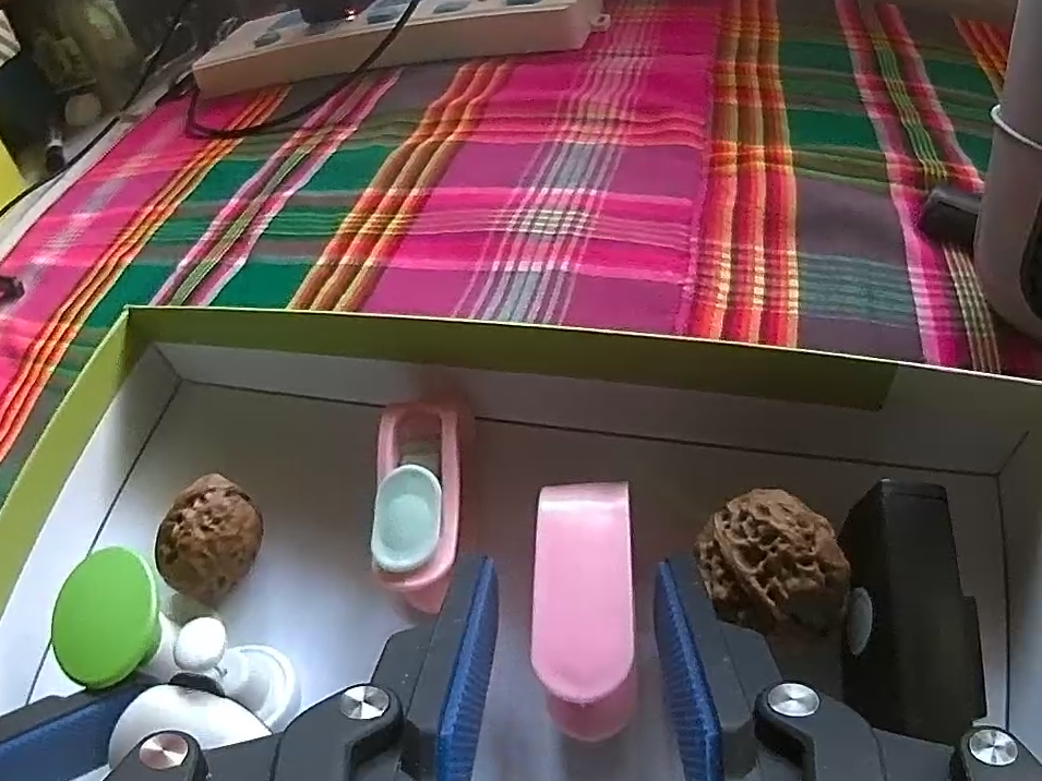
The depth of the pink clip near (583, 567) is 5 inches.
